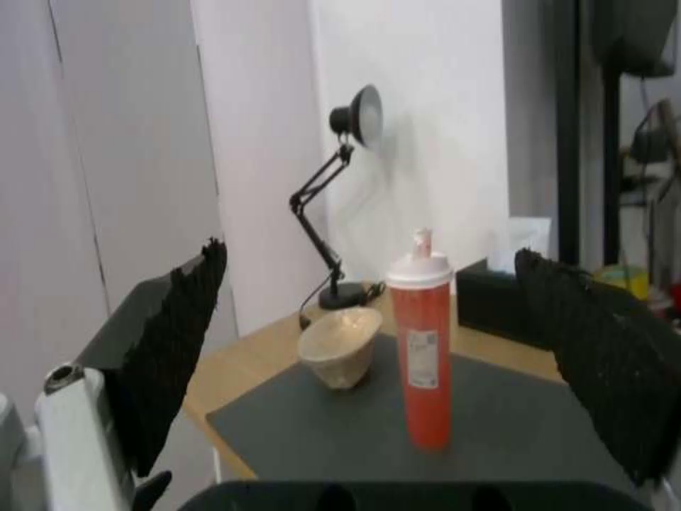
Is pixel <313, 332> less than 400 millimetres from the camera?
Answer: No
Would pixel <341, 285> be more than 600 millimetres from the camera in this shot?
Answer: Yes
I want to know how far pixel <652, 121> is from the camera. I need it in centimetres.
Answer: Its depth is about 198.1 centimetres.
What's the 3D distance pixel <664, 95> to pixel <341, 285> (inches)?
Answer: 87.1 inches or so.
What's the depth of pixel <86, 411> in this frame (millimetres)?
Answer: Close to 63 millimetres.
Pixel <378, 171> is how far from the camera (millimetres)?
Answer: Roughly 1127 millimetres from the viewpoint.
